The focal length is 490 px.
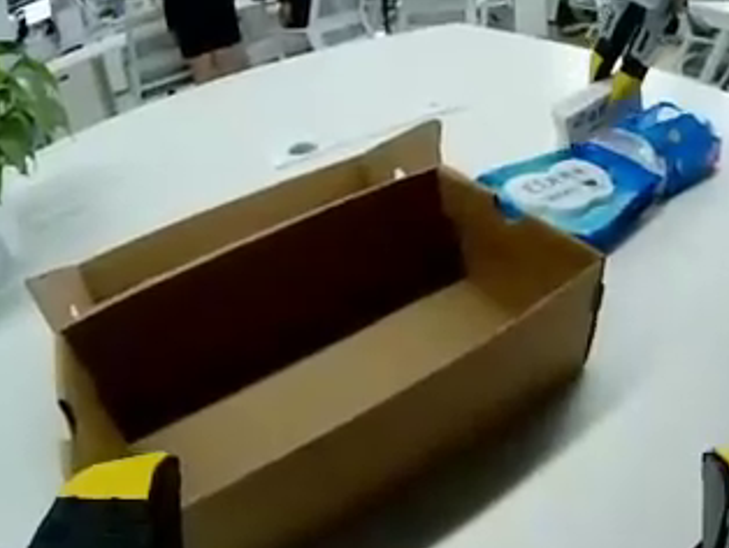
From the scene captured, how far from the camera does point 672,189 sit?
423mm

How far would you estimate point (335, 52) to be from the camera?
43.02 inches

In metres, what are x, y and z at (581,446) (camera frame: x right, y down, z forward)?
(0.120, 0.101, 0.248)

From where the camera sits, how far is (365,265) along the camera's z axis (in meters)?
0.35

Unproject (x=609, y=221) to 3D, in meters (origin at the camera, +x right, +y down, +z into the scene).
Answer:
(0.201, -0.042, 0.369)

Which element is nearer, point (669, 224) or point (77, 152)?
point (669, 224)

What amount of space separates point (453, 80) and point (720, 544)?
83.4 cm

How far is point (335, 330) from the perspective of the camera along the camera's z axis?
354 millimetres

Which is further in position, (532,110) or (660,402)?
(532,110)

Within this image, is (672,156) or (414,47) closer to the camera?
(672,156)

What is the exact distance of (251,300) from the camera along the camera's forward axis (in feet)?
1.04

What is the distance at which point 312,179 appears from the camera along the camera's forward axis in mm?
473

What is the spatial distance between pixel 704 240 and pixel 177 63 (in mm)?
3125

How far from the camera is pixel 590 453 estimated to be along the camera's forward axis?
243 mm

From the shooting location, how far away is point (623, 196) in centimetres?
39.0

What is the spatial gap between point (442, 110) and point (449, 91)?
0.302 ft

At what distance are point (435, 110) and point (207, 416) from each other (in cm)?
54.3
